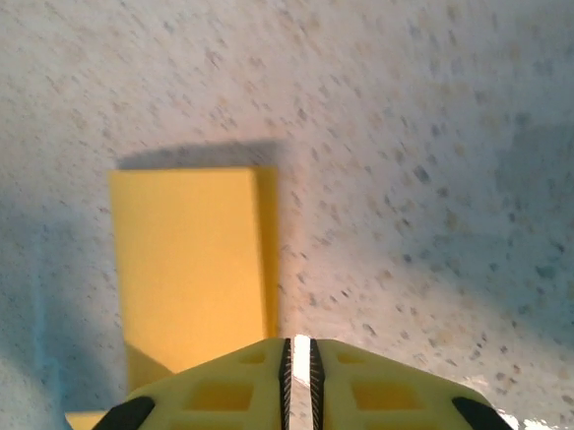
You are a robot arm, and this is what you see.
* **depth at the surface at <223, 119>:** 0.149 meters.
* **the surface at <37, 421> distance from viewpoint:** 0.267 meters.
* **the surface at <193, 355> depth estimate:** 0.167 meters.
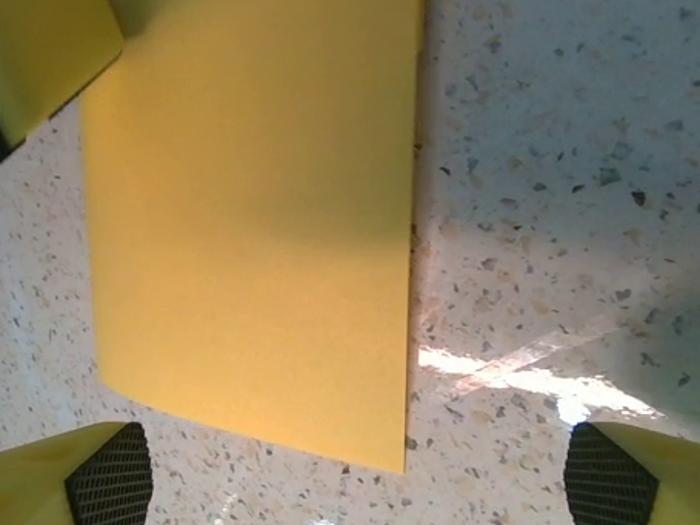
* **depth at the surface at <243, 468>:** 0.176 meters.
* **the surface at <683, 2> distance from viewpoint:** 0.083 meters.
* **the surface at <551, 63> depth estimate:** 0.095 meters.
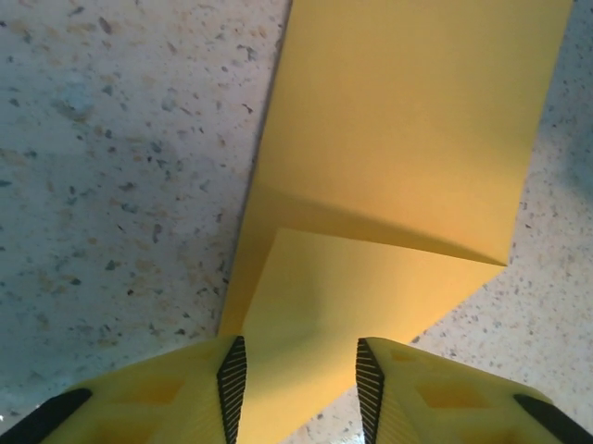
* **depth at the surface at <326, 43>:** 0.110 meters.
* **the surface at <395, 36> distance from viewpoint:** 0.120 meters.
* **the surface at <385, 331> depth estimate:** 0.127 meters.
